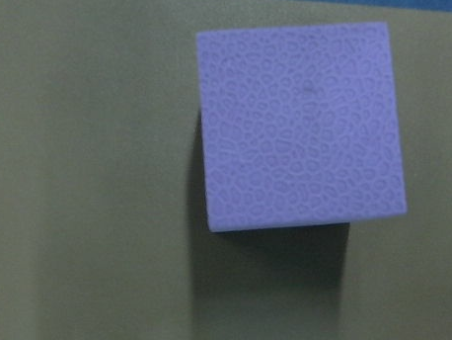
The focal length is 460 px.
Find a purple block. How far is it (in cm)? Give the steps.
Location: (300, 121)
Edges: (294, 26), (307, 224)
Size in pixels = sqrt((307 - 294)^2 + (224 - 26)^2) = 198 px
Real size: about 6.2 cm
Depth = focal length * real size / size in pixels = 460 * 6.2 / 198 = 14.4 cm
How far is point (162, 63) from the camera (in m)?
0.199
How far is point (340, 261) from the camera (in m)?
0.196
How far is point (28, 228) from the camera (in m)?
0.192
